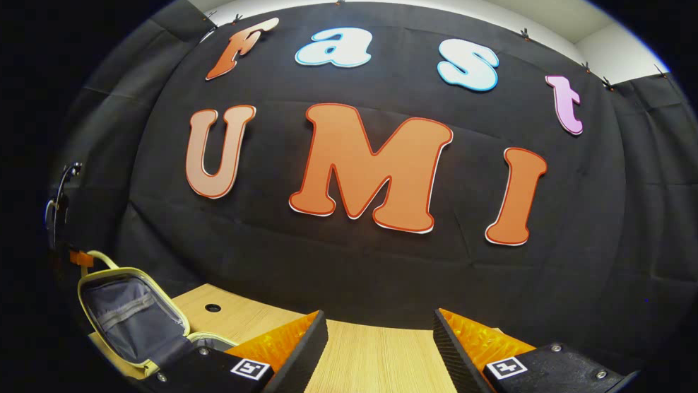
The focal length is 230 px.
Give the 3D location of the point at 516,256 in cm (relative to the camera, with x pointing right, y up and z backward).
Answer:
(45.2, -16.9, -49.3)

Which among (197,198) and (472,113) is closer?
(472,113)

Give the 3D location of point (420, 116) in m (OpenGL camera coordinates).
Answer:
(0.159, 0.218, -0.502)

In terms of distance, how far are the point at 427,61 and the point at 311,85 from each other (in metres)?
0.304

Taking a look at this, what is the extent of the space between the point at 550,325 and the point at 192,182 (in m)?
1.351

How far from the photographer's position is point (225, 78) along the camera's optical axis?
0.579 m

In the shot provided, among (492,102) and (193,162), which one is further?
(193,162)

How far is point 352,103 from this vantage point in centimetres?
52.2

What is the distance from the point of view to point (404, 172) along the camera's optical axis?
1.643ft

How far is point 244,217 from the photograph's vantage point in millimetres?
585

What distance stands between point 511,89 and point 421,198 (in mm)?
455

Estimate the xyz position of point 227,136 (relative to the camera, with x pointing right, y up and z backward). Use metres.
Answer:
(-0.335, 0.198, -0.569)

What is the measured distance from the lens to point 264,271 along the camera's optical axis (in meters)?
0.595

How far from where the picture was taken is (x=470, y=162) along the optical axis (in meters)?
0.493

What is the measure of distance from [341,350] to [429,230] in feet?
1.376

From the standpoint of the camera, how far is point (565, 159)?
18.11 inches

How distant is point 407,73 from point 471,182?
34.6cm

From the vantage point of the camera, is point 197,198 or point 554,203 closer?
point 554,203

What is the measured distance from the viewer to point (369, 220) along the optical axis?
0.525 m

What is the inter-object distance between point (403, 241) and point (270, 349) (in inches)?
18.57

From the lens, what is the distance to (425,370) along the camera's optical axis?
406mm
